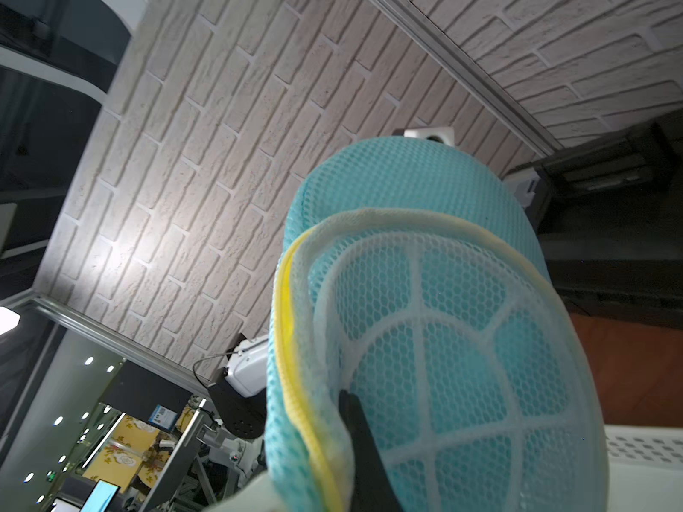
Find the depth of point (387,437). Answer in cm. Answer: 11.7 cm
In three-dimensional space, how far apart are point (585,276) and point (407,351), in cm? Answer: 35.8 cm
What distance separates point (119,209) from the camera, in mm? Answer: 695 mm
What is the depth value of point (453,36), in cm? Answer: 63.5 cm
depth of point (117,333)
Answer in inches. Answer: 30.6 in
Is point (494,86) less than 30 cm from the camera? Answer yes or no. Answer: no
